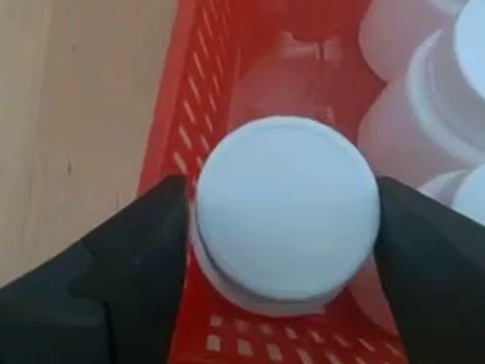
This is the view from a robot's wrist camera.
Question: Before I do anything, I need to know how wide the round cap at pixel (x=287, y=185) is. No need to be exact. Reply in plain English.
Answer: roughly 3 centimetres

Question: Range to the round cap at pixel (x=287, y=185)? No need to be exact. Reply in plain English.
Answer: Estimated at 10 centimetres.

